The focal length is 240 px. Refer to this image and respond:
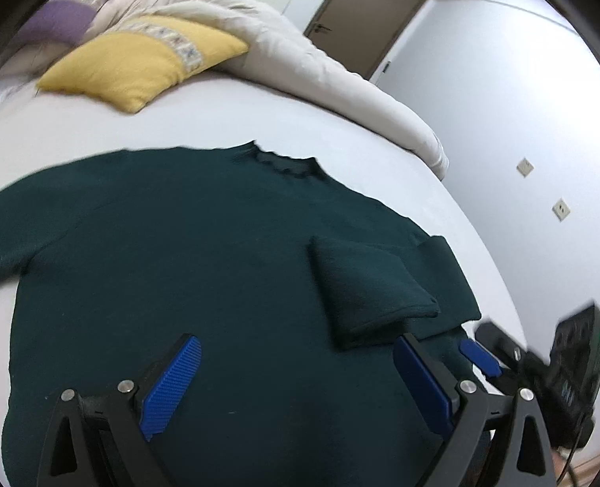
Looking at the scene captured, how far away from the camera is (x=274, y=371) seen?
0.146 meters

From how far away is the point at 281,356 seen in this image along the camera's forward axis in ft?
0.511

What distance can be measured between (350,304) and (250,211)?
130mm

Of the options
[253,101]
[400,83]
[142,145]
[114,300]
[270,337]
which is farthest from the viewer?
[400,83]

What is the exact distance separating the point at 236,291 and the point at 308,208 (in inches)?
5.64

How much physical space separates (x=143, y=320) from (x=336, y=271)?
159 millimetres

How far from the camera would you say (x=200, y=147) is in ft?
0.903

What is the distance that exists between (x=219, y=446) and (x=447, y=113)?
2133 millimetres

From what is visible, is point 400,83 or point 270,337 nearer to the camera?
point 270,337

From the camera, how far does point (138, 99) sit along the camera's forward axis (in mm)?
278

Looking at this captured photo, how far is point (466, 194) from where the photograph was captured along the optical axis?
50.77 inches

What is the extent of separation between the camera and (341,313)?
0.192m

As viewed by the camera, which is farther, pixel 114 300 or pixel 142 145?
pixel 142 145

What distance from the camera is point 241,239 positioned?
208 mm

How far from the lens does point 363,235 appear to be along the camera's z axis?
0.290 m

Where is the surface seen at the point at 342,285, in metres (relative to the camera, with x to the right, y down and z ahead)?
(0.036, 0.036, 0.204)

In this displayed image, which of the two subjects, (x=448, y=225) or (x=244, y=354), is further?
(x=448, y=225)

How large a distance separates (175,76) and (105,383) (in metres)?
0.482

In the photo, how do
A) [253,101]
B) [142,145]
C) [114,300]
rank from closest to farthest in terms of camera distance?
1. [114,300]
2. [142,145]
3. [253,101]

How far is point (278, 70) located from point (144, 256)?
24.79 inches

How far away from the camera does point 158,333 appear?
0.124 metres

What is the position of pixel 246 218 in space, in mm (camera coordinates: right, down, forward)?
(-51, -25, 228)

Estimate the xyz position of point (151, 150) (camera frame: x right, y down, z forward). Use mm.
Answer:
(-170, -112, 228)
